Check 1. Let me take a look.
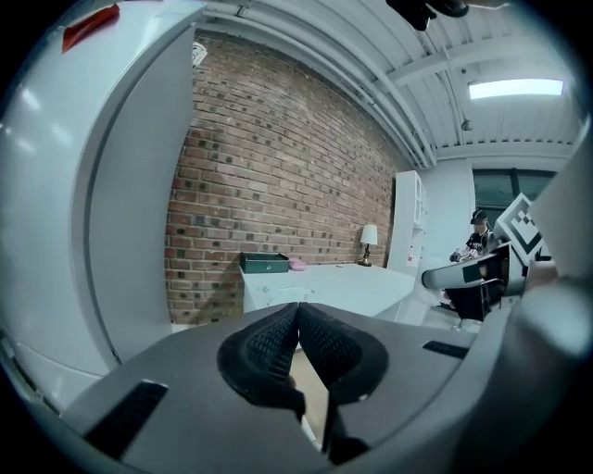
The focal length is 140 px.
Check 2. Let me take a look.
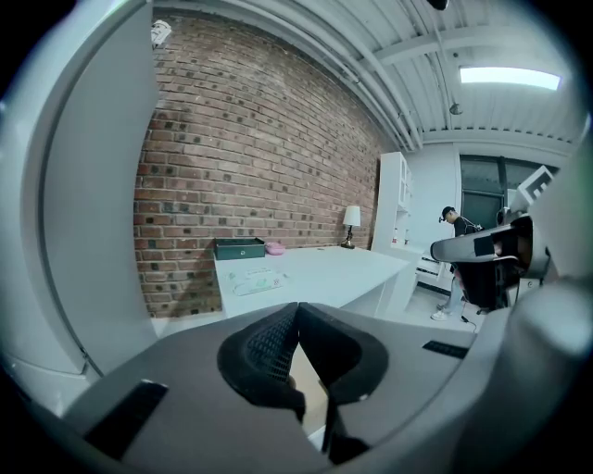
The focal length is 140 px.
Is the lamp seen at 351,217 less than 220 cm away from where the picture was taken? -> Yes
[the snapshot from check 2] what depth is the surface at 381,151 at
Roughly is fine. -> 180 cm
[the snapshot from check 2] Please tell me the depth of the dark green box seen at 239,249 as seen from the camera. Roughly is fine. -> 66 cm
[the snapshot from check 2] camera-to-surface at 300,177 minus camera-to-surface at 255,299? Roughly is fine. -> 62 cm
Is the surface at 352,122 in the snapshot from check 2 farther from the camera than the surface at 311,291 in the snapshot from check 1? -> Yes
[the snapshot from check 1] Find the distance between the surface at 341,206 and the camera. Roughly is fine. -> 121 cm
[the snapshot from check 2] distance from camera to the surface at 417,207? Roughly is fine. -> 246 cm
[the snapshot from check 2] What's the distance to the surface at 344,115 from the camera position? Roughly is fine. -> 120 cm
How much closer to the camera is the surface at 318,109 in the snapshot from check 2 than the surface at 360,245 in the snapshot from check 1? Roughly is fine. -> 44 cm
